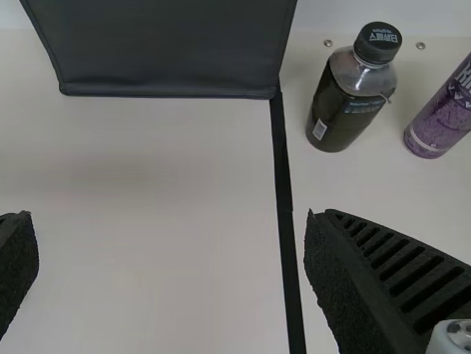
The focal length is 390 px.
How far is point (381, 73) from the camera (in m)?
0.39
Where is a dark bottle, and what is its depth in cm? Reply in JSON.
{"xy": [356, 84], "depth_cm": 39.5}
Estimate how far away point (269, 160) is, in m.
0.51
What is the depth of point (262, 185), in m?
0.49
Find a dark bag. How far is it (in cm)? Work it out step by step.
Position in the image: (129, 26)
Edges: (35, 28), (289, 28)
Apparent span = 289 - 35 = 254 px
Physical span ~ 29.3 cm
Distance from the camera = focal length * physical span / apparent span = 390 * 29.3 / 254 = 45.0 cm
